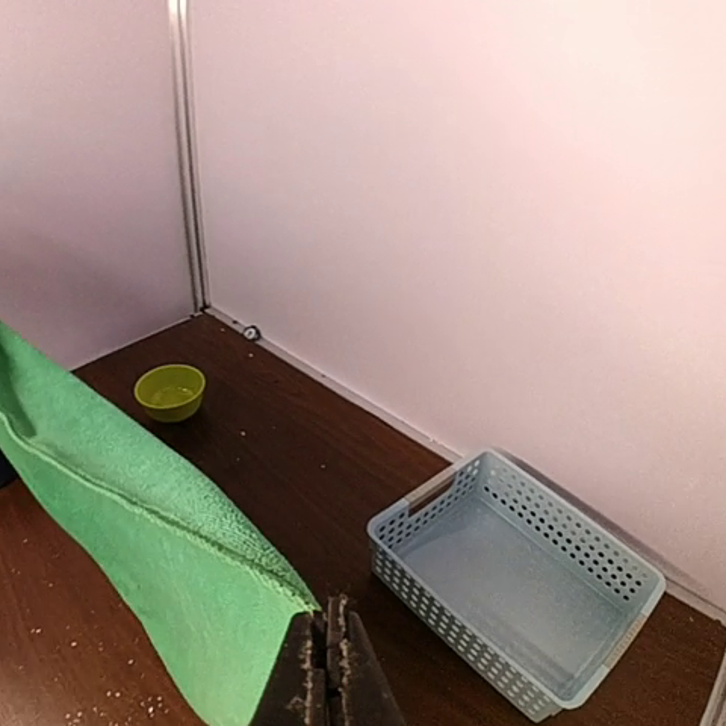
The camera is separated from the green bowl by 32.2 in.
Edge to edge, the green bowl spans 4.3 in.
